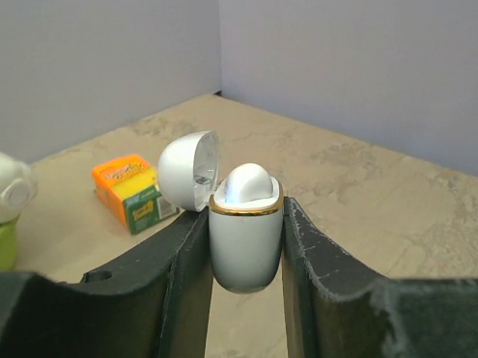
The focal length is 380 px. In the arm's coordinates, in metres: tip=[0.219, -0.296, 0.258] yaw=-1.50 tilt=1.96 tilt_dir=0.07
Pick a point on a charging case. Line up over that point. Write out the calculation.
Charging case: pixel (245, 204)
Going straight down, the gripper lands: below the image
Gap right in the image ≈ 0.001 m
Gap up in the image ≈ -0.033 m (measured in the arm's xy plane; from this camera angle, the point appears above the landing spot)
Image right, in the arm's axes = (cos(yaw), sin(yaw)) = (cos(-1.50), sin(-1.50)) = (0.071, -0.997)
Image up, in the arm's axes = (-sin(yaw), cos(yaw)) = (0.997, 0.071)
Move = gap right × image right + gap up × image up = 0.001 × (0.071, -0.997) + (-0.033) × (0.997, 0.071) = (-0.033, -0.003) m
Target = tip + move = (0.219, -0.296) + (-0.033, -0.003) = (0.186, -0.299) m
Length of the move = √((-0.033)² + (-0.003)²) = 0.033 m
Lined up already (within 0.02 m)? 0.033 ≥ 0.02, so no
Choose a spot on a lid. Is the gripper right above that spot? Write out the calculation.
Lid: pixel (187, 175)
Going straight down, the gripper lands: below the image
Gap right in the image ≈ -0.015 m
Gap up in the image ≈ -0.032 m (measured in the arm's xy plane; from this camera angle, the point appears above the landing spot)
Image right, in the arm's axes = (cos(yaw), sin(yaw)) = (cos(-1.50), sin(-1.50)) = (0.071, -0.997)
Image up, in the arm's axes = (-sin(yaw), cos(yaw)) = (0.997, 0.071)
Move = gap right × image right + gap up × image up = -0.015 × (0.071, -0.997) + (-0.032) × (0.997, 0.071) = (-0.033, 0.013) m
Target = tip + move = (0.219, -0.296) + (-0.033, 0.013) = (0.186, -0.283) m
Length of the move = √((-0.033)² + 0.013²) = 0.035 m
Lined up (within 0.02 m)? 0.035 ≥ 0.02, so no
